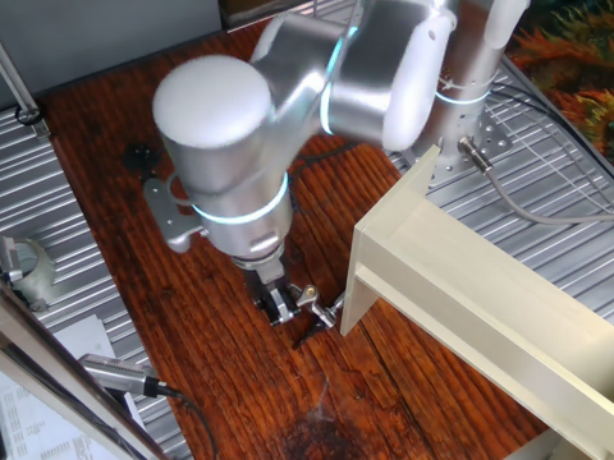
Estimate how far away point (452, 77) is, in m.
1.062
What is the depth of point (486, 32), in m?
0.958
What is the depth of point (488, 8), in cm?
91.2
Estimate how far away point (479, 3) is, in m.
0.916
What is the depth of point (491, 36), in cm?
96.5
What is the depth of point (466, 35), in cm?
98.4
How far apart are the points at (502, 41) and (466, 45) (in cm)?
6.0
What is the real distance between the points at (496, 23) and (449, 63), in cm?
12.7
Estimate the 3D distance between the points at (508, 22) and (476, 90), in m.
0.161
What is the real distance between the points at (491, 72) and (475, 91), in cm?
4.5
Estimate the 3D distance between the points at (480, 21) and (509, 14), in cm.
4.6
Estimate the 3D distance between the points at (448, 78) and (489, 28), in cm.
13.7
